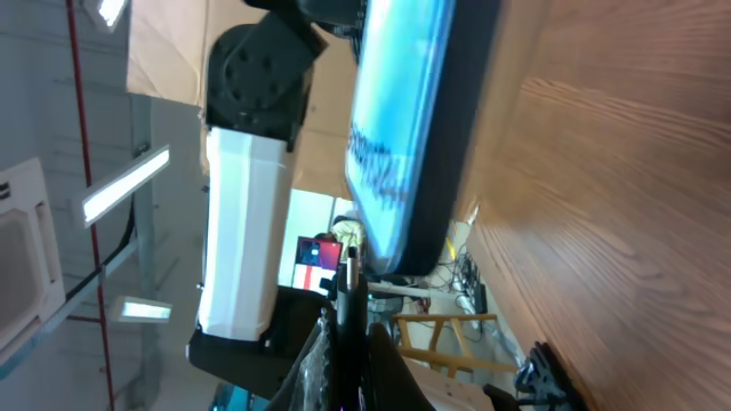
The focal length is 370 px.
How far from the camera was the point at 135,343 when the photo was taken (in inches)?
160.58

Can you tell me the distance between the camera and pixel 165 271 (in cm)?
407.5

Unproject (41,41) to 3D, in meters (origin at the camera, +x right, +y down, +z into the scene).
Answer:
(-2.532, -1.279, 2.905)

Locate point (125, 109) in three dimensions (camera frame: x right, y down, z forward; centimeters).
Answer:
(-209.3, -83.5, 324.5)

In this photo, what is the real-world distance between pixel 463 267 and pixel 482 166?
2395 millimetres

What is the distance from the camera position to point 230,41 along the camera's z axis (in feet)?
0.722

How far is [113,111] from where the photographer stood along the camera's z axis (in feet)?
10.643

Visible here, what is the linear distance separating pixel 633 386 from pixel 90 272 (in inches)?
165.15

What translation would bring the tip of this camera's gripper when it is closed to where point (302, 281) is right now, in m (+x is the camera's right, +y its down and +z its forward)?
(-0.500, 0.610, 2.984)

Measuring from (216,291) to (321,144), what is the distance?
23.77 inches

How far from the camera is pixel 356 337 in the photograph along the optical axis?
0.082 m

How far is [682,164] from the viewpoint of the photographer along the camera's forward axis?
0.404 metres

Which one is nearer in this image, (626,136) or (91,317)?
(626,136)

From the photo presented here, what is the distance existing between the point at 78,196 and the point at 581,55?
9.765ft

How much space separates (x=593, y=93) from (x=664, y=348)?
374mm

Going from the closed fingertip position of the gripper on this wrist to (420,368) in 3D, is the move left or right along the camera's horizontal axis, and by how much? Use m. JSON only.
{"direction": "right", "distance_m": 0.064}

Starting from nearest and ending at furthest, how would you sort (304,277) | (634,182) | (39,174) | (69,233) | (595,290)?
(634,182) < (595,290) < (39,174) < (304,277) < (69,233)

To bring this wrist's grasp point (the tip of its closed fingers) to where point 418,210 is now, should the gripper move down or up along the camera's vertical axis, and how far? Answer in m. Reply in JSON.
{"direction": "up", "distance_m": 0.034}

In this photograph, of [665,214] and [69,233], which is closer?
[665,214]

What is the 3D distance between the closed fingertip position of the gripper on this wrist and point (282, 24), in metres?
0.184

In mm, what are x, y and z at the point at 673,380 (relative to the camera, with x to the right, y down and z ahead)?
(316, 180, 374)

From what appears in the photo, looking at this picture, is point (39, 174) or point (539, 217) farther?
point (39, 174)

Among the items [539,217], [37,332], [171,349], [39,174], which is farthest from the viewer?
[171,349]

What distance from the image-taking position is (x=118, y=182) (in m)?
2.836

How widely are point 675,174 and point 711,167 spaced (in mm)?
36

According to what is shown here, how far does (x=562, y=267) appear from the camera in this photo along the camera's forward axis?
57.1cm

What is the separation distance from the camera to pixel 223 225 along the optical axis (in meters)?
0.270
